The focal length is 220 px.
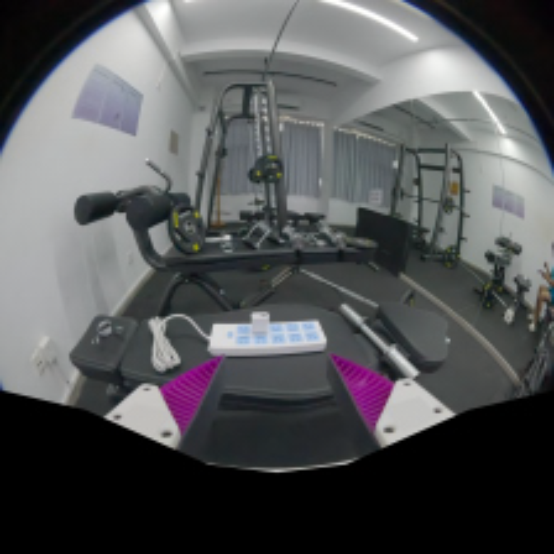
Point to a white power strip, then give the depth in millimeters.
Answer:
[268,337], 537 millimeters

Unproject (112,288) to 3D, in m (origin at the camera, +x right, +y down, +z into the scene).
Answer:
(-1.266, 0.092, 1.299)

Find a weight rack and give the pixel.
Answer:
(280,194)

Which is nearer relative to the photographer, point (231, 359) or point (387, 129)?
point (231, 359)

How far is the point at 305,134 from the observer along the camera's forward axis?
4.093 meters

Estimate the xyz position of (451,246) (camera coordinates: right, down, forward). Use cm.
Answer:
(316.9, -54.8, 294.2)

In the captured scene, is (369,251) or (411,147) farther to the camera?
(411,147)

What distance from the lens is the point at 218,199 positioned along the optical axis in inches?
172.52

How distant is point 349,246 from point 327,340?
2.396 ft

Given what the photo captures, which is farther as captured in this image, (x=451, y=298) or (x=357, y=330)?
(x=451, y=298)

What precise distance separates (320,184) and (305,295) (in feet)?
11.948

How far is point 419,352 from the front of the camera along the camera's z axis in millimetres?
519

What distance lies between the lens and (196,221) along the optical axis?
1033mm

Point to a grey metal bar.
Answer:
(377,340)

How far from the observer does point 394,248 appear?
8.020 feet

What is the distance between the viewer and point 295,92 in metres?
3.237

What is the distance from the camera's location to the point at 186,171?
3311 millimetres

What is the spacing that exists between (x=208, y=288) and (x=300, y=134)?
14.563ft

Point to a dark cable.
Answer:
(161, 352)

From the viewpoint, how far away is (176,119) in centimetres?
222.6

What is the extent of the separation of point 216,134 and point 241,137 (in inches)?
26.03
